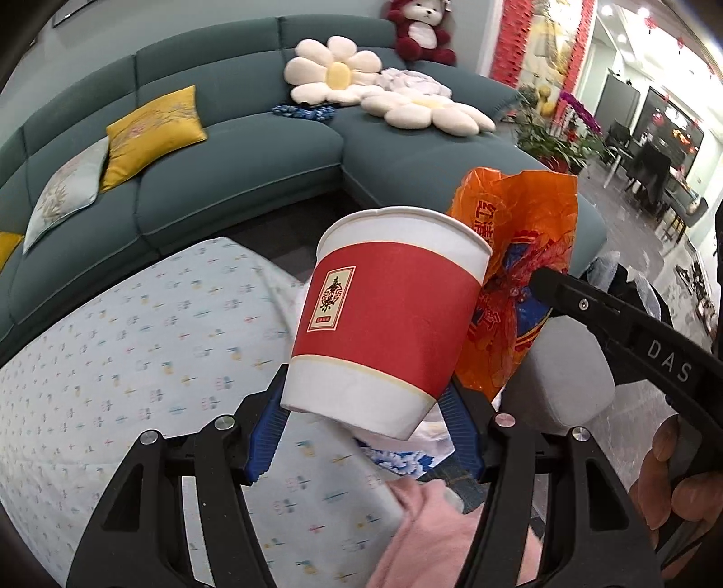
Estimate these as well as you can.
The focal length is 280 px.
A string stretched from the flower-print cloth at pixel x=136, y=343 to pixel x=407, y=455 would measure 48 centimetres.
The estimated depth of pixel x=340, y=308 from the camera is 9 centimetres.
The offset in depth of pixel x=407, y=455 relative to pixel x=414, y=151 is -27 centimetres.
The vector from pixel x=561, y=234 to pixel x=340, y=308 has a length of 12 centimetres.
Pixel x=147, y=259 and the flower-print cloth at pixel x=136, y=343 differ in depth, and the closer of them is the flower-print cloth at pixel x=136, y=343.
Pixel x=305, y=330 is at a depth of 9 centimetres.
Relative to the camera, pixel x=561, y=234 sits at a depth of 11 centimetres.
